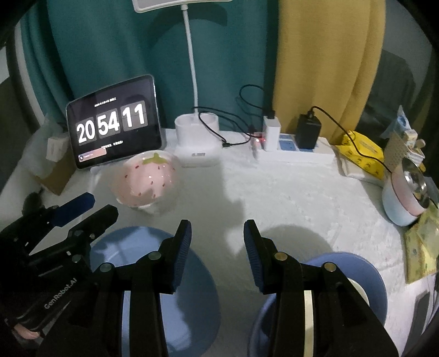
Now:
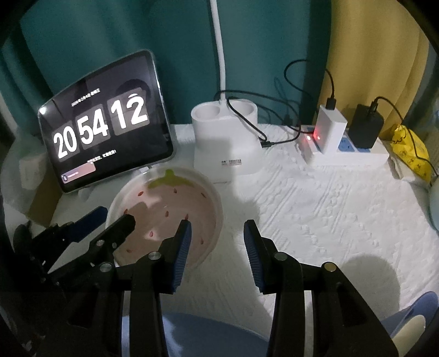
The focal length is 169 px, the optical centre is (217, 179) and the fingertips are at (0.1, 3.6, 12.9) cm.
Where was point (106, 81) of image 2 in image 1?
[120, 93]
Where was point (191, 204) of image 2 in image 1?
[167, 176]
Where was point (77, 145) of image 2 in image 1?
[95, 134]
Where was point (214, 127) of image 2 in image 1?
[189, 131]
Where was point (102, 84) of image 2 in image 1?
[118, 94]
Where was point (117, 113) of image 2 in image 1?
[126, 116]
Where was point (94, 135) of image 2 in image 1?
[108, 129]
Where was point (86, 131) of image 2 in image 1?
[103, 126]
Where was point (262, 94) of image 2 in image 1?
[226, 109]
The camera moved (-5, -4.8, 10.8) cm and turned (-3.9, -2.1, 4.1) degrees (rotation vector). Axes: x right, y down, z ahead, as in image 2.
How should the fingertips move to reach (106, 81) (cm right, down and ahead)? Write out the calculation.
In image 1: (120, 93)
Lens distortion: too large to triangulate
Estimated depth: about 18.0 cm
Right of the camera: about -16.5 cm
Down from the camera: about -14.4 cm
From the fingertips = (right, down, depth) - fingertips = (-16.5, -14.4, 18.0) - (0.1, 3.6, 12.9) = (-16.6, -18.0, 5.1) cm
Between the fingers? no
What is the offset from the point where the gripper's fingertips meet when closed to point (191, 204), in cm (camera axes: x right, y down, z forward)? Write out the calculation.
In image 1: (167, 176)
Lens distortion: small
With the camera's turn undone = (167, 176) rotated by (3.9, 2.1, -4.1) degrees = (173, 168)
Disparity in y = 168 - 204 = -36 px
Pixels from centre = 168 - 179 = -11 px
Depth = (focal length * move down - pixels from centre * move ahead) / disparity = (169 * (-4.8) - (-11) * 10.8) / (-36) = (-811.2 - (-118.8)) / (-36) = -692.4 / (-36) = 19.2 cm
Right of the camera = (x - centre x) * depth / focal length = (191 - 217) * 19.2 / 169 = -3.0 cm
Down from the camera = (y - centre y) * depth / focal length = (204 - 179) * 19.2 / 169 = 2.8 cm
From the fingertips = (right, down, depth) - fingertips = (-3.0, 2.8, 19.2) - (0.1, 3.6, 12.9) = (-3.1, -0.8, 6.3) cm
Between the fingers? no
